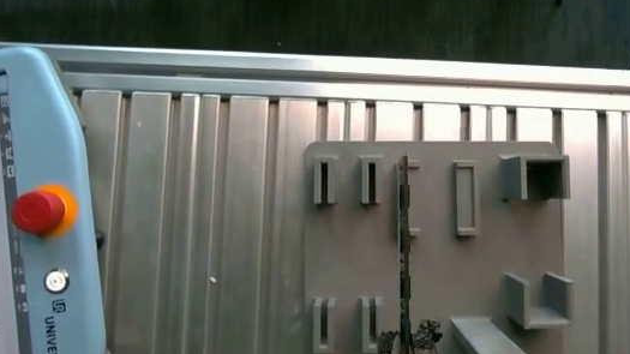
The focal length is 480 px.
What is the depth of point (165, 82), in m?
0.381
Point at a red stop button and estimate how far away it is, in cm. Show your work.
Location: (39, 209)
Edges: (39, 191), (39, 234)
Apparent size = 234 - 191 = 43 px
Actual size ≈ 2.9 cm
Distance from the camera = focal length * actual size / apparent size = 480 * 2.9 / 43 = 32.4 cm
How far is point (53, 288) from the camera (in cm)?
32.6
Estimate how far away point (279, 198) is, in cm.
38.0
